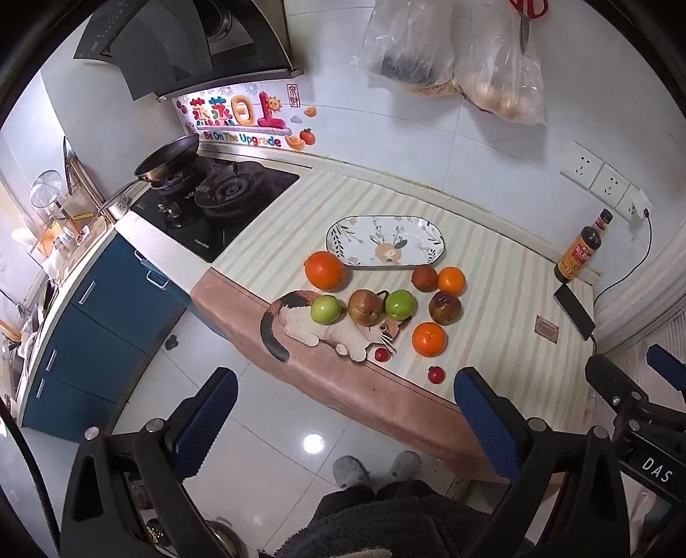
(1) Perspective aside, which is larger in reality, the large orange at (429, 340) or the oval patterned plate at (365, 241)?
1) the large orange
2) the oval patterned plate
Solution: 2
(2) In this photo, which way must the large orange at (429, 340) travel vertically to reach the black stove at (210, 200): up or down?
1) up
2) down
Solution: 1
(3) If the robot picked up the black stove at (210, 200) and carried it to the large orange at (429, 340), would that object end up farther from the camera or closer to it than where it started?
1) farther
2) closer
Solution: 2
(4) Which side of the oval patterned plate at (365, 241) is the black stove at (210, 200) on in the image, left or right?
1) right
2) left
Solution: 2
